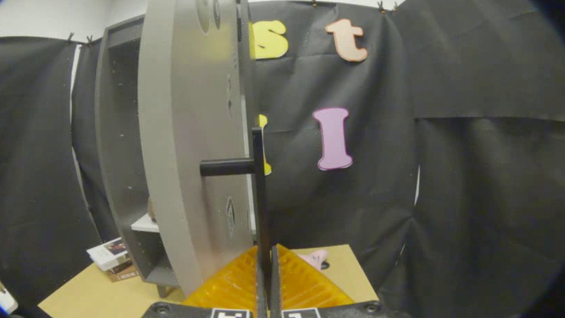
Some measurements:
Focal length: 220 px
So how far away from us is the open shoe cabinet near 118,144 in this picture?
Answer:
47.5 cm
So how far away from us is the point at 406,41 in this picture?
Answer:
84.0 cm
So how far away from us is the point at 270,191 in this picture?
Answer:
100.3 cm
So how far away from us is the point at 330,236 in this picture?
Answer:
104.1 cm
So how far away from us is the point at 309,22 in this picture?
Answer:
88.9 cm
